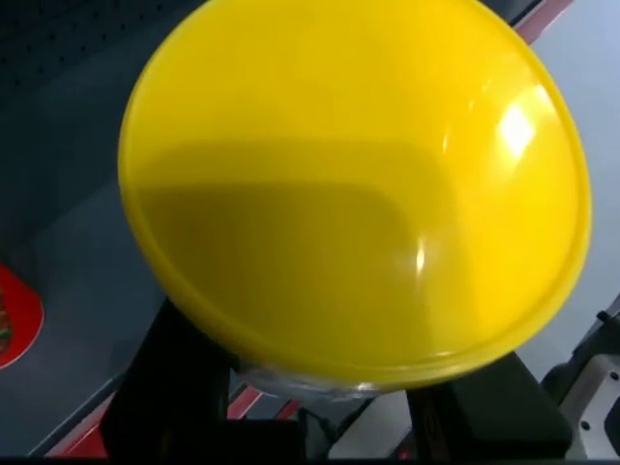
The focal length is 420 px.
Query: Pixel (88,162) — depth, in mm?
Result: Roughly 367 mm from the viewpoint.
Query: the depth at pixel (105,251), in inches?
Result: It's 12.7 in away.
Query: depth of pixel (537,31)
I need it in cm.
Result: I'd estimate 57.7 cm.
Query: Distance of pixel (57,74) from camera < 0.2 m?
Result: no
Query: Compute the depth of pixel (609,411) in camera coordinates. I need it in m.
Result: It's roughly 0.390 m from the lens.
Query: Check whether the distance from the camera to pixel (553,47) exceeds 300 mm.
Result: yes
